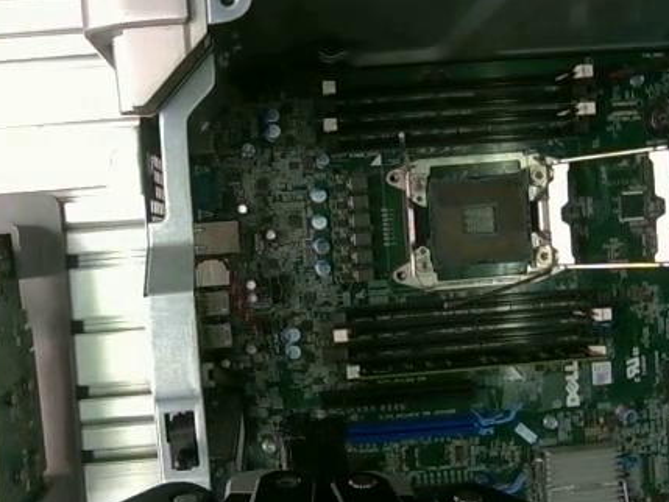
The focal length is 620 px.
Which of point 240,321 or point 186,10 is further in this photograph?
point 240,321

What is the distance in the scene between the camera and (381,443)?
1.176ft

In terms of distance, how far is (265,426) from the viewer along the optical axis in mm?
351

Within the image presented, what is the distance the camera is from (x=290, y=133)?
13.72 inches

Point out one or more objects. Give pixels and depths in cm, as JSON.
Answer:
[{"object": "gpu", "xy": [10, 387], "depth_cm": 29.8}, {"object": "open processor socket", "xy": [477, 219], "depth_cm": 36.0}]

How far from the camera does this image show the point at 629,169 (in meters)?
0.371

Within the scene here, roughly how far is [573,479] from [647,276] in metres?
0.126

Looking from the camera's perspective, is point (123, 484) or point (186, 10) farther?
point (123, 484)

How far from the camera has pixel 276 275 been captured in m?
0.349

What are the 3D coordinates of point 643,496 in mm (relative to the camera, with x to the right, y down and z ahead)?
(182, 145, 376)

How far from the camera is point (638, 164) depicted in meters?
0.372

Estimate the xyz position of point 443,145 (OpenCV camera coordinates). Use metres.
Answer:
(0.062, -0.060, 0.357)

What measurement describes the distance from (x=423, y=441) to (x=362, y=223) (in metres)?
0.132

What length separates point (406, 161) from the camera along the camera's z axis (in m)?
0.354

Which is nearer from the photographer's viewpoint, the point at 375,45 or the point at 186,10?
the point at 186,10

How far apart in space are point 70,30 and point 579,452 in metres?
0.387

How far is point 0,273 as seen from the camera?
0.298 meters

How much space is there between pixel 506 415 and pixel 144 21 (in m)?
0.282
